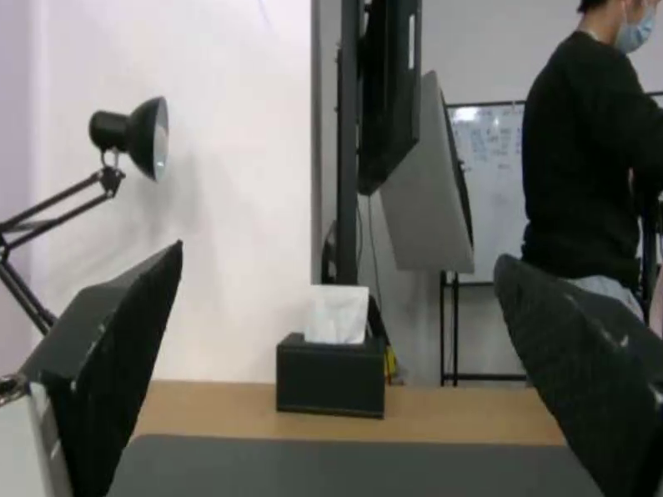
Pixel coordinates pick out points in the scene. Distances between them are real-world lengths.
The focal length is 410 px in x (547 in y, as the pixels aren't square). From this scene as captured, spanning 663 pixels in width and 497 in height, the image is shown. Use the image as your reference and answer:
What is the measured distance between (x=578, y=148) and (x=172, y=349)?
1279 mm

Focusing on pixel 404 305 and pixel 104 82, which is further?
pixel 404 305

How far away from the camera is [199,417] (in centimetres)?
71.1

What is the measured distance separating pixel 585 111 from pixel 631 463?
56.47 inches

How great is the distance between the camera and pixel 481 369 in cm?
294.5

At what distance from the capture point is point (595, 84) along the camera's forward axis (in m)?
1.276

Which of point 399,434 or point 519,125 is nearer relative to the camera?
point 399,434

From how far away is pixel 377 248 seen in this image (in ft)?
10.332

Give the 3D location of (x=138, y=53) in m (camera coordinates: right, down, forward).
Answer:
(-0.458, -0.345, 0.938)

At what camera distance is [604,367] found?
0.090 metres

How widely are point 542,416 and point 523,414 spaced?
0.103 feet

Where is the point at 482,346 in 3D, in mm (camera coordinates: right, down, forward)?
(1072, 528, 2943)

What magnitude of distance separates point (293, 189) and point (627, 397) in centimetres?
86.0

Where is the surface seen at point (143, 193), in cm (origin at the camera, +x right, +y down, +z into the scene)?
(-44.3, -9.8, 93.1)

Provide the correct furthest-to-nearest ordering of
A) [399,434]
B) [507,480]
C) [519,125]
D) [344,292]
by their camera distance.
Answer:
[519,125] > [344,292] > [399,434] > [507,480]

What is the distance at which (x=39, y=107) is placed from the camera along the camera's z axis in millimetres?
942

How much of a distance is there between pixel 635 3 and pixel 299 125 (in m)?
1.187

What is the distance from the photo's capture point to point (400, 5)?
88.9 cm

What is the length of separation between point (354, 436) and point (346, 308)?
21.3 centimetres

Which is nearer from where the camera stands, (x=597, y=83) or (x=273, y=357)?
(x=273, y=357)

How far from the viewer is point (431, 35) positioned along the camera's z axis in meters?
3.041

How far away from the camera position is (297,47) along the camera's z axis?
928mm

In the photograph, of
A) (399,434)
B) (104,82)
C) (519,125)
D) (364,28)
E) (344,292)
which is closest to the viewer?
(399,434)
